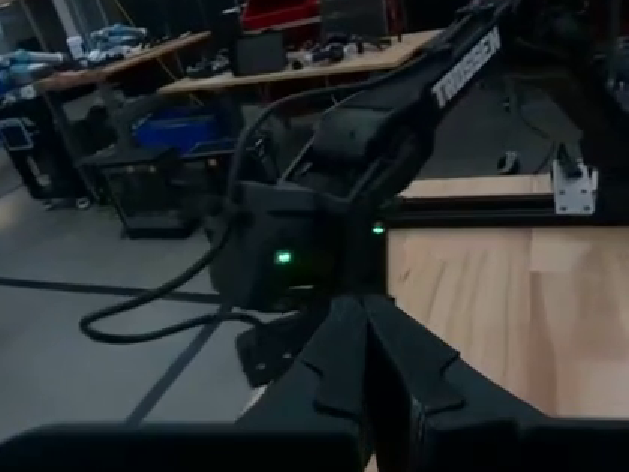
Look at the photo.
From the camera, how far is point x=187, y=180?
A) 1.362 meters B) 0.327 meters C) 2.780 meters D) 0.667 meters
C)
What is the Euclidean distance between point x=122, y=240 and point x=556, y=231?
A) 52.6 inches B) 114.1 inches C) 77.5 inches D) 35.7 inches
B)
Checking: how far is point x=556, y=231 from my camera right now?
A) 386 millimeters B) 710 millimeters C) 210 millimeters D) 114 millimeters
B)
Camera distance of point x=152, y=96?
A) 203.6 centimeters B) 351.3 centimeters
B)
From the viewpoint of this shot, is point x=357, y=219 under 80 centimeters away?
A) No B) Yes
B)
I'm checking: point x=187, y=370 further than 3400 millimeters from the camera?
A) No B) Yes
A)
